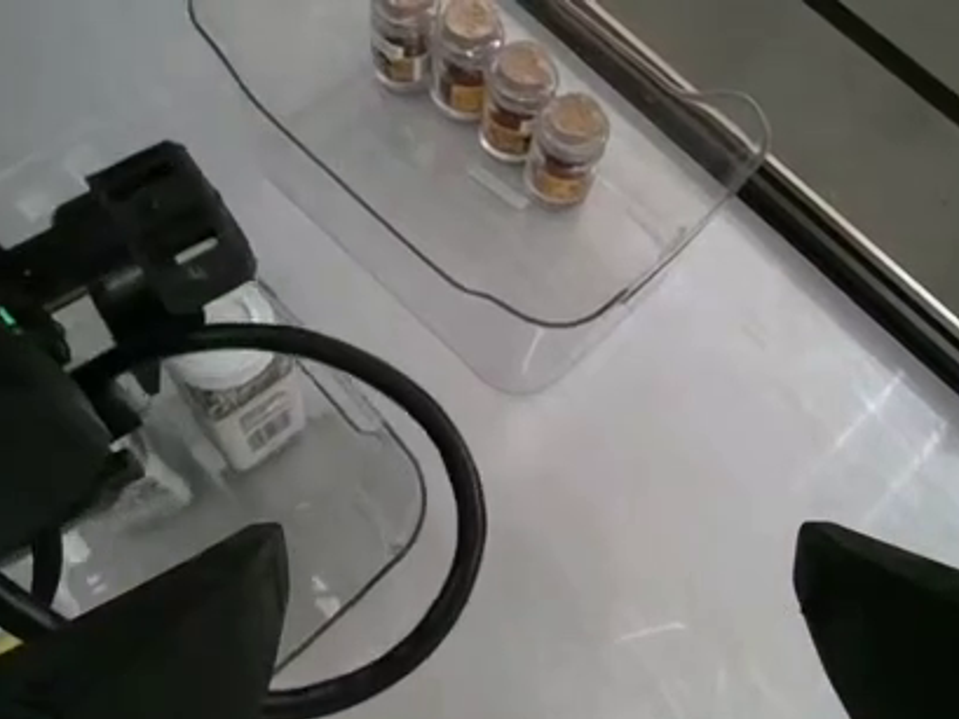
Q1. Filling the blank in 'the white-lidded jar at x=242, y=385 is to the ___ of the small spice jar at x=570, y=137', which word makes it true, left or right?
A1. left

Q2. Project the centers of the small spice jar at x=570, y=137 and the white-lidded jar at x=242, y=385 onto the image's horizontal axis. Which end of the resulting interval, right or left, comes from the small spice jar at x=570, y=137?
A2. right

